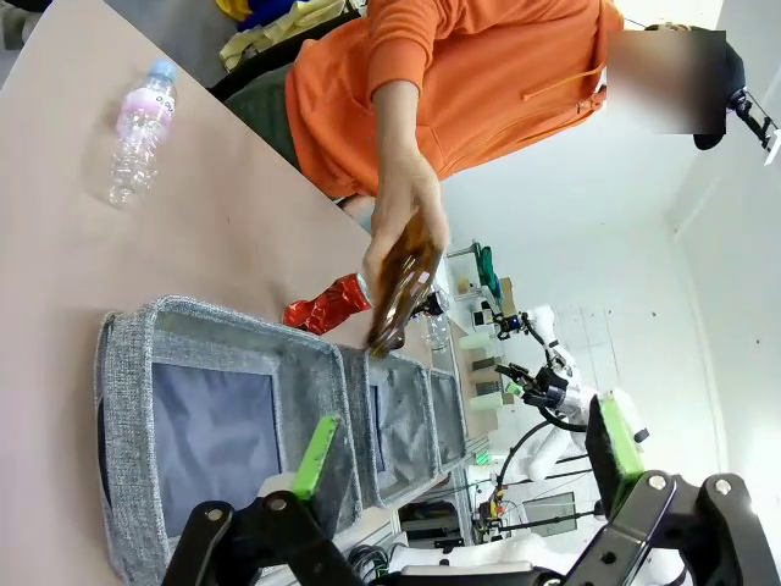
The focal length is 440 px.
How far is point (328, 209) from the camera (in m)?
0.813
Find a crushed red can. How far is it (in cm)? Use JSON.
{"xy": [315, 316], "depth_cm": 57.0}
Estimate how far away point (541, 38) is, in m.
0.601
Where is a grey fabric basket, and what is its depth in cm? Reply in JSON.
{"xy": [177, 332], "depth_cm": 37.3}
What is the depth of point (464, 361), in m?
2.201
